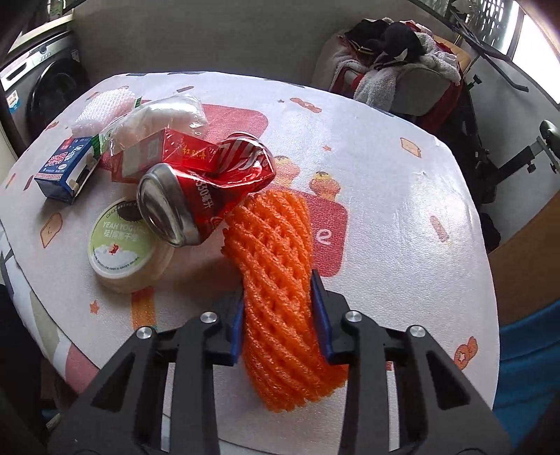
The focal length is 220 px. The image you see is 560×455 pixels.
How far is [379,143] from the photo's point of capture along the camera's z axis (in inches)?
10.90

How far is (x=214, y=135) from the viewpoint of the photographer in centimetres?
24.1

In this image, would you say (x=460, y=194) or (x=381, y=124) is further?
(x=381, y=124)

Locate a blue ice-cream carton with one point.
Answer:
[65, 168]

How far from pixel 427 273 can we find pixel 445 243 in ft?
0.19

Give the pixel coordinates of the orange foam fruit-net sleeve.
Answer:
(280, 273)

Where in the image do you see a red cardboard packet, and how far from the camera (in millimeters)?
[151, 154], 113 millimeters

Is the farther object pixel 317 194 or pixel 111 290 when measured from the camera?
pixel 317 194

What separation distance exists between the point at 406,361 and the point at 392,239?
0.14 m

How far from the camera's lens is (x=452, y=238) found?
0.644ft

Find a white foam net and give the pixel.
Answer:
[102,105]

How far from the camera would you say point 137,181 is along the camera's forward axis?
133 mm

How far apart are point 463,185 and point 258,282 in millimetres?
382

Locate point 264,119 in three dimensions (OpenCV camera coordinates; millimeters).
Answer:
(-22, -144, 271)

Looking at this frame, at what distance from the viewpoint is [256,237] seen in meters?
0.11

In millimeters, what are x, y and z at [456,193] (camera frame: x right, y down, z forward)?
(273, -47, 248)

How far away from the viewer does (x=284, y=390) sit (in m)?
0.07

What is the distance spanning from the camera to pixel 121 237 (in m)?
0.14

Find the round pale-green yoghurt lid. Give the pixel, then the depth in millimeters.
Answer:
[119,245], 132 millimeters

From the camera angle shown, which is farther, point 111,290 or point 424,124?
point 424,124

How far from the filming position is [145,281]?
5.17 inches

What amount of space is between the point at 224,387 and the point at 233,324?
0.245ft

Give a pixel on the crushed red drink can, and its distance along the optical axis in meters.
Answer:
[207, 196], 0.108 meters
